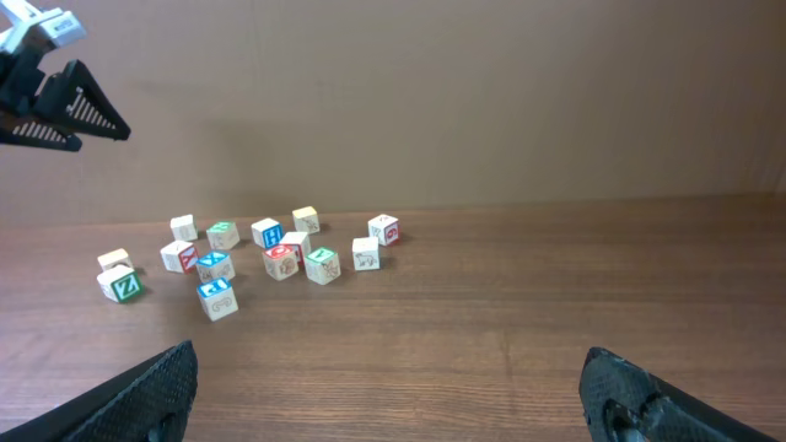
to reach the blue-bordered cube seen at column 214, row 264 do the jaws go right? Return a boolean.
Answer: false
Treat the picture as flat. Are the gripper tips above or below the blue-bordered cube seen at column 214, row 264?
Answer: below
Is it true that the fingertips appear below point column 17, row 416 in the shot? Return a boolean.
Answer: false
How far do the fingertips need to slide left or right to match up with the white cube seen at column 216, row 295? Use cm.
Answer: 18.0 left
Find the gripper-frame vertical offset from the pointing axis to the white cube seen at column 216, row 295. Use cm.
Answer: 17.0 down
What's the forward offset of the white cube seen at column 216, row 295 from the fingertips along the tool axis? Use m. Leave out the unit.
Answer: 0.268
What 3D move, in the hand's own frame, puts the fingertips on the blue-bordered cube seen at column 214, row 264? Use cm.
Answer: 20.7 left; 16.9 down; 32.7 forward
